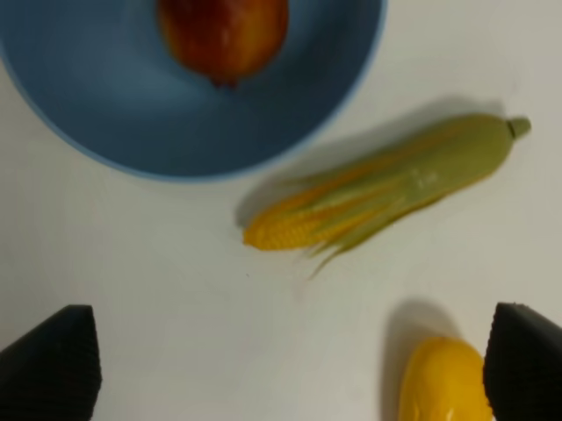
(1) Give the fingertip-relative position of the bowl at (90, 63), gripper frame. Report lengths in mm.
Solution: Left 119 mm; up 34 mm; forward 240 mm.
